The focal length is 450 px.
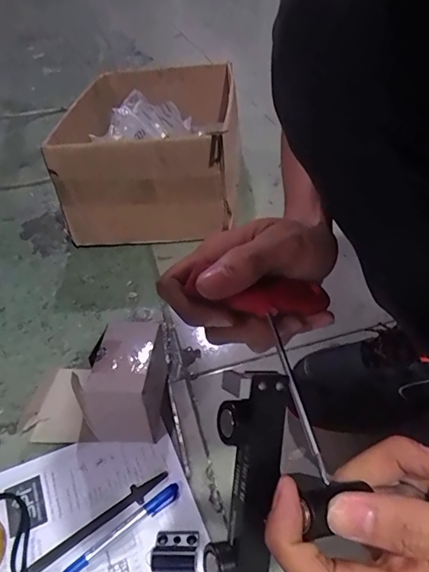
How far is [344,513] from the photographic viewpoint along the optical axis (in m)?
0.179

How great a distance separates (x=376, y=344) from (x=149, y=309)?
1.106 feet

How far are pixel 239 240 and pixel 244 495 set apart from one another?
0.142 metres

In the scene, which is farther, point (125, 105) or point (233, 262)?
point (125, 105)

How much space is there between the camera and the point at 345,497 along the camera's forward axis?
18.2 cm

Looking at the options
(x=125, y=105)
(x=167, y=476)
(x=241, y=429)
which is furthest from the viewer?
(x=125, y=105)

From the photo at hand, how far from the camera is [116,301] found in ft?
2.335

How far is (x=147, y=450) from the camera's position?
1.675ft

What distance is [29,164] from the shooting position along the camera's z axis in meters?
1.079

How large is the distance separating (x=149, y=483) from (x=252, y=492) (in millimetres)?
318

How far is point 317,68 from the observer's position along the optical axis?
0.257m

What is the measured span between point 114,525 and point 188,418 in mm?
139

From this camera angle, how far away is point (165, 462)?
1.632 ft

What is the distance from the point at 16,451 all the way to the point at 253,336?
0.394m

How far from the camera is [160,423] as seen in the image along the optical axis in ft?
1.755

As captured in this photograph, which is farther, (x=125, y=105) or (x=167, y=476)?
(x=125, y=105)

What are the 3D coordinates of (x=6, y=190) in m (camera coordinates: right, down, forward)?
(-0.460, -0.211, 0.996)

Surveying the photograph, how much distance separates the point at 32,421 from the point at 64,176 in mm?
386

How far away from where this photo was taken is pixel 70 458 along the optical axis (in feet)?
1.646

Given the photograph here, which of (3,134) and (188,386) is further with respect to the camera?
(3,134)

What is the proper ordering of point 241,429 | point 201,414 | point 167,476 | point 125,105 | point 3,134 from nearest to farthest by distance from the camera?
1. point 241,429
2. point 167,476
3. point 201,414
4. point 125,105
5. point 3,134

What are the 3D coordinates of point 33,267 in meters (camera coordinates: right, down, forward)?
(-0.321, -0.033, 0.797)

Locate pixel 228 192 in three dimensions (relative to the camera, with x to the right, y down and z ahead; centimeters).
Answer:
(2.4, -16.0, 76.6)
